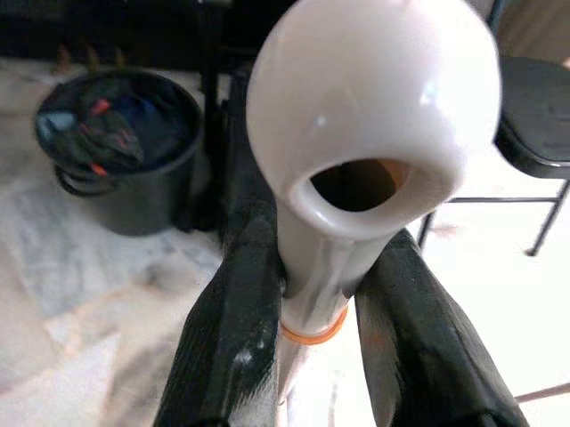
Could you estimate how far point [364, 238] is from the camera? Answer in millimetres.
That's 63 millimetres.

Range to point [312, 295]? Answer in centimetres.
It's about 8.1 centimetres away.

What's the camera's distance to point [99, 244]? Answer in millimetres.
Estimated at 816 millimetres.

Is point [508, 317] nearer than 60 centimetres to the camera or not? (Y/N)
N

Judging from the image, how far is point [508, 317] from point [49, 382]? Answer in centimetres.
Best guess: 103.8 centimetres.

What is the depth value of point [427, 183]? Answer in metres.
Looks like 0.060 metres.

